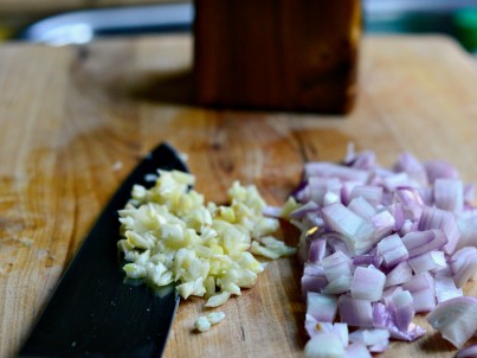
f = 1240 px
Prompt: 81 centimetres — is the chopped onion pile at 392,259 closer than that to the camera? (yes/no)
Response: Yes

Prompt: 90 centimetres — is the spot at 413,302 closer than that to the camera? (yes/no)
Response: Yes

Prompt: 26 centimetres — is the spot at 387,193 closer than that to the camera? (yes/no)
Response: No

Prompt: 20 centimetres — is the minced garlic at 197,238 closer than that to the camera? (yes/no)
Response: No

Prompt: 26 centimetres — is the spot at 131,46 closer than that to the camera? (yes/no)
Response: No

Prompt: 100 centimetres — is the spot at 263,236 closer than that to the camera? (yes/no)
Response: Yes

